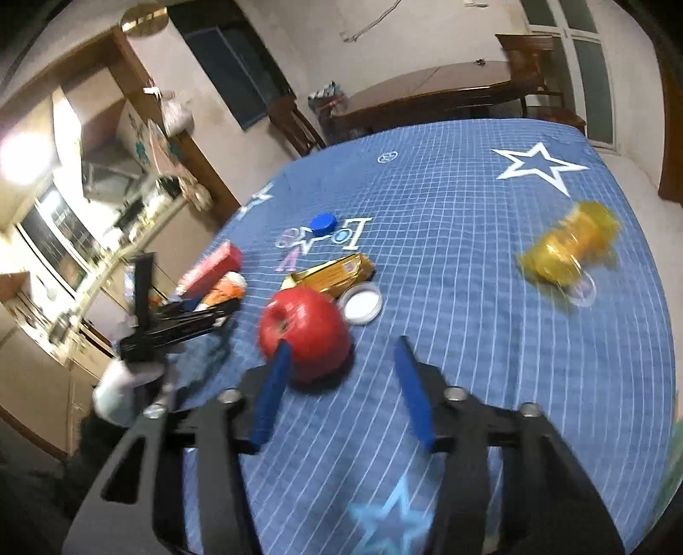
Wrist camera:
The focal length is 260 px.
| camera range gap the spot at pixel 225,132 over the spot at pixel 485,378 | 1141mm. |
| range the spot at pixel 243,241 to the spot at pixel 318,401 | 369mm. |
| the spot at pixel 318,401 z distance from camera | 197mm. |
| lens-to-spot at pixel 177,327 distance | 228mm. |
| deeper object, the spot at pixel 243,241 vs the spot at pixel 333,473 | The spot at pixel 243,241. |
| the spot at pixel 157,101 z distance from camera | 874mm. |
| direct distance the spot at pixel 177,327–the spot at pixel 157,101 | 1465mm. |
